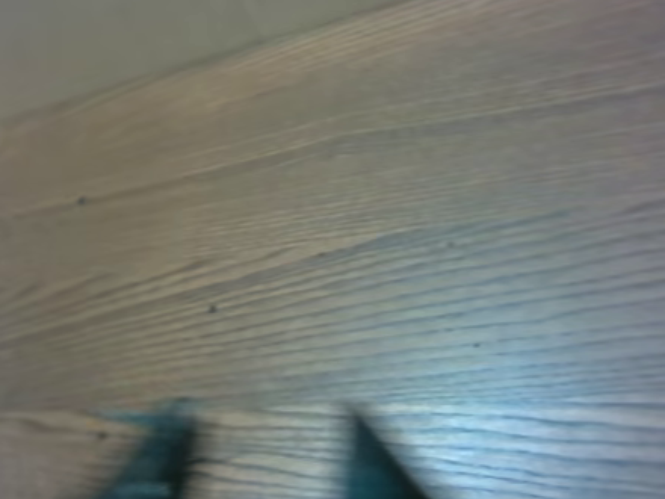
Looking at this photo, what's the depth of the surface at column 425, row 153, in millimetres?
386

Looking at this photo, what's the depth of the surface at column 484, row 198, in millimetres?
354

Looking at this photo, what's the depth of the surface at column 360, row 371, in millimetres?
320

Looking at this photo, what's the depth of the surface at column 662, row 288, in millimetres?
298

